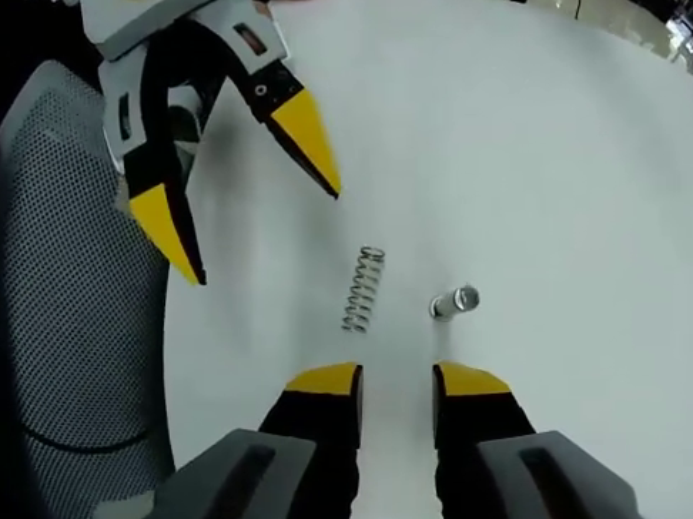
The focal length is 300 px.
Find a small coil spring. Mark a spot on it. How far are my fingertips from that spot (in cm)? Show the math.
Where the fingertips would meet: pixel (394, 374), depth ≈ 12.5 cm
Small coil spring: pixel (370, 261), depth ≈ 18.4 cm
Forward = object depth - fingertip depth = 18.4 - 12.5 = 5.9 cm
Right of the fingertips ≈ -1.3 cm
Down from the fingertips ≈ -4.6 cm
Straight-line distance = √(forward² + right² + down²) = √(5.9² + (-1.3)² + (-4.6)²) = 7.6 cm
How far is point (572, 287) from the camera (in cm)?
18.3
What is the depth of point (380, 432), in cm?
15.3
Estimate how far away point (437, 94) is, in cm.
23.8
